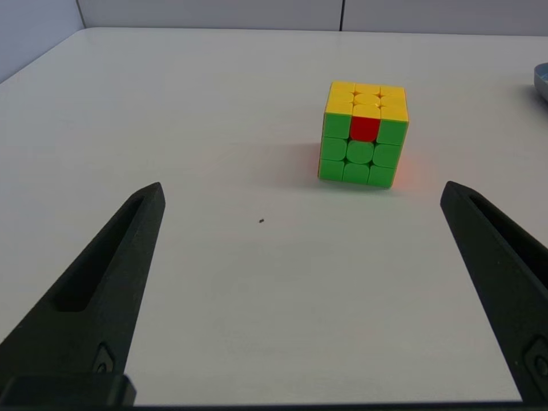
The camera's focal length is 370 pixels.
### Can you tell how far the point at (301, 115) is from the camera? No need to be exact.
It's about 14 inches away.

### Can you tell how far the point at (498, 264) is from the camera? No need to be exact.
It's about 3 inches away.

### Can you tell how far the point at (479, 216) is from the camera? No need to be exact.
It's about 4 inches away.

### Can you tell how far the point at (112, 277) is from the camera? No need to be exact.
It's about 3 inches away.

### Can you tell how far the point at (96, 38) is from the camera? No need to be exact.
It's about 22 inches away.

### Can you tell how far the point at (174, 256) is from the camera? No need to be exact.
It's about 9 inches away.

